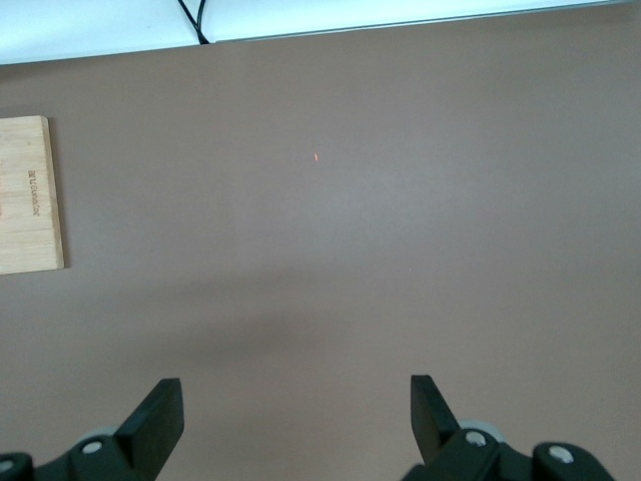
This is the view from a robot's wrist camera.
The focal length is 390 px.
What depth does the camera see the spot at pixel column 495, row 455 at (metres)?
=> ~0.097 metres.
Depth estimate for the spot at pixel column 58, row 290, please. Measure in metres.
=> ~0.611 metres.
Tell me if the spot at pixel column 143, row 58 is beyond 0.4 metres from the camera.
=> Yes.
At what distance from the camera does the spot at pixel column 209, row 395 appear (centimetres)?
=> ~61.7 centimetres.
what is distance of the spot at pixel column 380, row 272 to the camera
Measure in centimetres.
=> ~61.5 centimetres.
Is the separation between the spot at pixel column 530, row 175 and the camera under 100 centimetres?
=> Yes.
